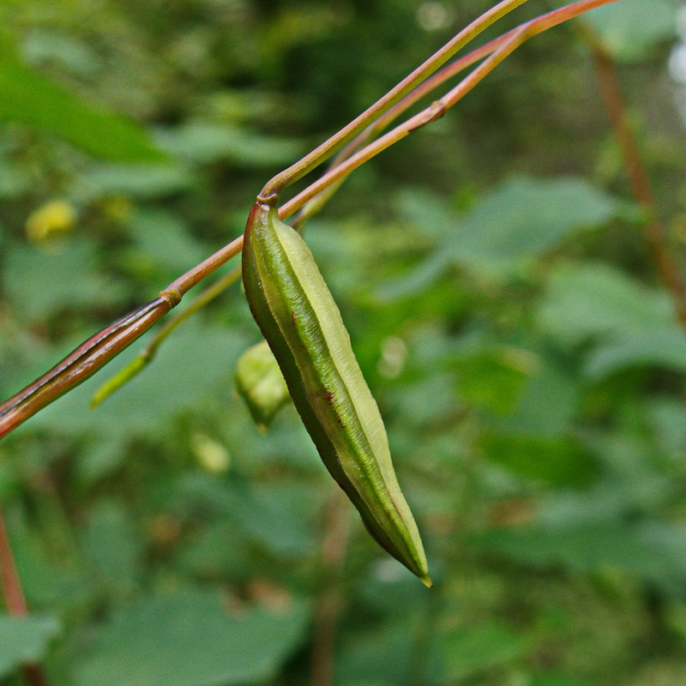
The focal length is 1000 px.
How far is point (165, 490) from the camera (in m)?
0.29
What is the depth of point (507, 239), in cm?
21.4
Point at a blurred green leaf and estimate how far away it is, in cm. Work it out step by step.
Location: (503, 226)
Edges: (385, 286), (610, 195)
Size in the image = sqrt((610 - 385)^2 + (286 - 195)^2) = 243 px
Real size ≈ 5.3 cm
Depth = focal length * real size / size in the image = 1000 * 5.3 / 243 = 21.8 cm
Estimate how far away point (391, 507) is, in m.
0.12
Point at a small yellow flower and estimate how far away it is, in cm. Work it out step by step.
Location: (51, 220)
Edges: (27, 232), (74, 208)
Size in the image = sqrt((74 - 27)^2 + (232 - 208)^2) = 53 px
Real size ≈ 1.5 cm
Depth = focal length * real size / size in the image = 1000 * 1.5 / 53 = 28.3 cm
